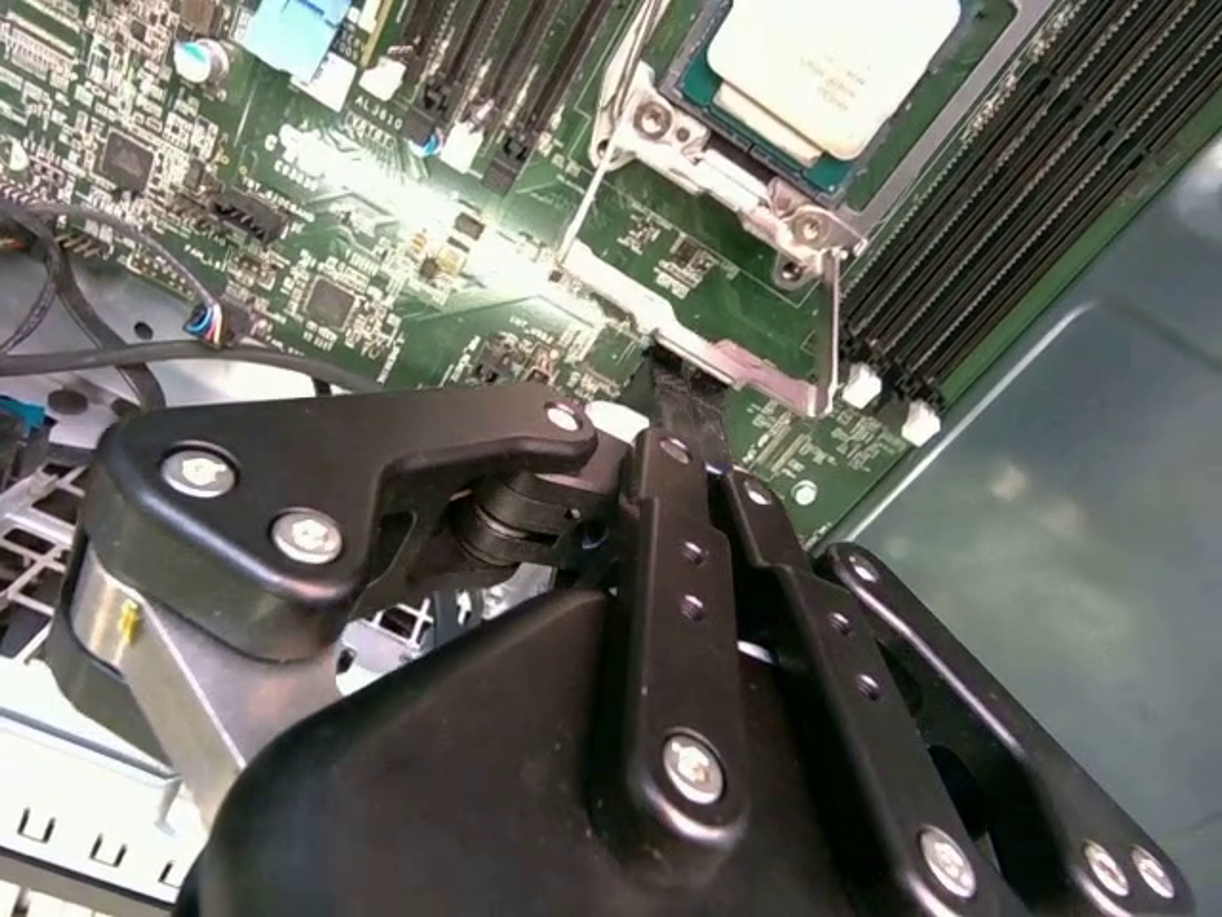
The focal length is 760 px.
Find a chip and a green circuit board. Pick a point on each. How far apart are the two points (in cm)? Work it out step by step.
Chip: at (125, 163), depth ≈ 18.9 cm
Green circuit board: at (413, 276), depth ≈ 20.2 cm
Difference in the image plane ≈ 7.5 cm
Depth difference = 20.2 - 18.9 = 1.3 cm
Total distance = √(difference in the image plane² + depth difference²) = √(7.5² + 1.3²) = 7.6 cm
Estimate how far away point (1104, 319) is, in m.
0.182
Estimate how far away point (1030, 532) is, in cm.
19.9
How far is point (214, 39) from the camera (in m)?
0.174
